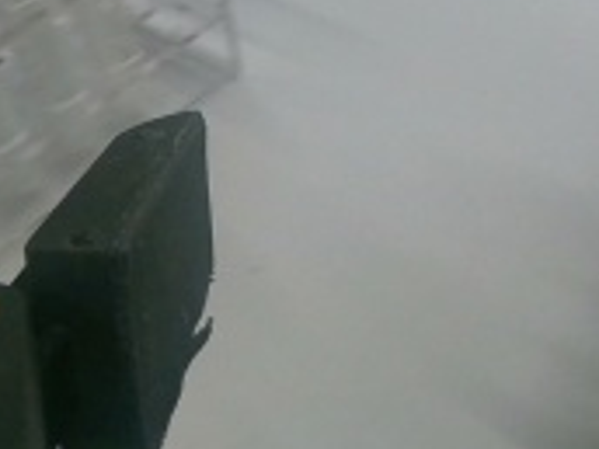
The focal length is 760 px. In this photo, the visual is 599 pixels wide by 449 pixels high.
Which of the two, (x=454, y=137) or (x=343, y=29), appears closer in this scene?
(x=454, y=137)

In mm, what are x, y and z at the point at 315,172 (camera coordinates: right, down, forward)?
(6, -18, 260)

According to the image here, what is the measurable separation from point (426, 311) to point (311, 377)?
0.038 metres

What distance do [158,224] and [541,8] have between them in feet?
0.876

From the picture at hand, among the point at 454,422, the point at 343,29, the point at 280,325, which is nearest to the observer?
the point at 454,422

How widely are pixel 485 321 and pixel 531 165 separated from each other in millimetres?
65

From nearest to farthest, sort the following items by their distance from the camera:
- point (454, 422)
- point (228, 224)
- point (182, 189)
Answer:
point (182, 189)
point (454, 422)
point (228, 224)

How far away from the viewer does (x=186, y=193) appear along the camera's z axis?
3.72 inches

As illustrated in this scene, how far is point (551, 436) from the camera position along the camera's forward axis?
19.2 cm

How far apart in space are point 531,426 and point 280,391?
0.219 feet

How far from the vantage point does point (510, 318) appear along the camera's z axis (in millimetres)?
215

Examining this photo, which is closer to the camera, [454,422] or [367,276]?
[454,422]

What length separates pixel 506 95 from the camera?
27.4 cm

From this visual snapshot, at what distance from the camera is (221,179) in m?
0.262

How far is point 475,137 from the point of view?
262 mm

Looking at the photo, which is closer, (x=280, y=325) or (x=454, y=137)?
(x=280, y=325)

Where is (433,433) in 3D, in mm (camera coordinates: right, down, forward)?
(35, 54, 197)

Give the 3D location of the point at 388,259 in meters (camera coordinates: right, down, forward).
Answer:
(0.028, 0.011, 0.233)

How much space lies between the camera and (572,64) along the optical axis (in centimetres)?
28.2

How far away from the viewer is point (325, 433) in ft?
0.658

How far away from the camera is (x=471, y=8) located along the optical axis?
31.0 centimetres

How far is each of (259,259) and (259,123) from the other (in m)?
0.061

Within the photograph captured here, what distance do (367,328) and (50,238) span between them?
15.2 centimetres
